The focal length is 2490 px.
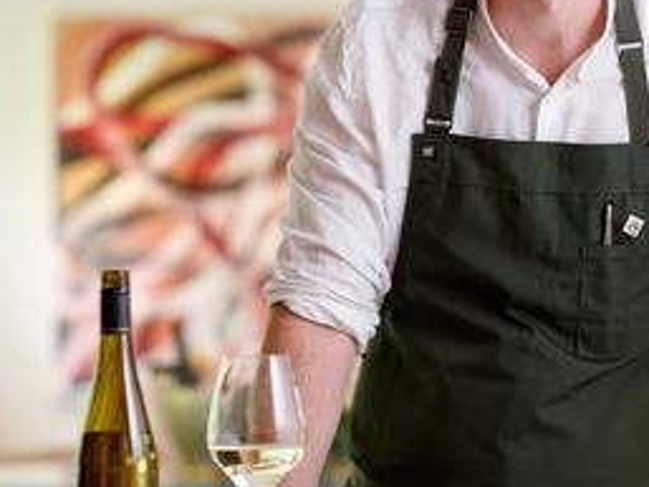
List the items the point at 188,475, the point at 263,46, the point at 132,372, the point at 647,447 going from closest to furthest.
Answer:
the point at 132,372
the point at 647,447
the point at 188,475
the point at 263,46

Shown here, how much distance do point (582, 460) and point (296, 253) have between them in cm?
37

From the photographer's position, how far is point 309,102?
2713 mm

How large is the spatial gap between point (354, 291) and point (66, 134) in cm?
878

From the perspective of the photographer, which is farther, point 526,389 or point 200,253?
point 200,253

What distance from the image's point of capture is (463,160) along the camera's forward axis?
2647 millimetres

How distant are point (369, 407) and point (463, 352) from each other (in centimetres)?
17

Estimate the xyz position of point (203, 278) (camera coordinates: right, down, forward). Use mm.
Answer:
(-542, 158, 11264)

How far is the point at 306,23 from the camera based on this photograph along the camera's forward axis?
1123 cm

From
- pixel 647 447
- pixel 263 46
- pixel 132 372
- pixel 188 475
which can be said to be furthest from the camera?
pixel 263 46

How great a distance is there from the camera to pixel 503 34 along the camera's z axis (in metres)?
2.68

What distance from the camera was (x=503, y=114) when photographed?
2666 millimetres

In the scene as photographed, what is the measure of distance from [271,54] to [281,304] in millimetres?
8670

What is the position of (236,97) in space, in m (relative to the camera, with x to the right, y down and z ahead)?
(-0.40, -0.66, 11.23)

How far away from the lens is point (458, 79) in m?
2.67

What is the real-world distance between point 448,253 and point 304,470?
299 millimetres

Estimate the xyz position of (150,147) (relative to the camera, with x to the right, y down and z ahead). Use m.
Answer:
(-0.78, -0.43, 11.29)

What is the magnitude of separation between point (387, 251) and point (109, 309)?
52cm

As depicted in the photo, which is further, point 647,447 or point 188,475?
point 188,475

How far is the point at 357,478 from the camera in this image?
2.82m

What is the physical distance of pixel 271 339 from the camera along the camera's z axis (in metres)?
2.59

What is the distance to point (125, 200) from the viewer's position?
1131cm

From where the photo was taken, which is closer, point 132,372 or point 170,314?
point 132,372
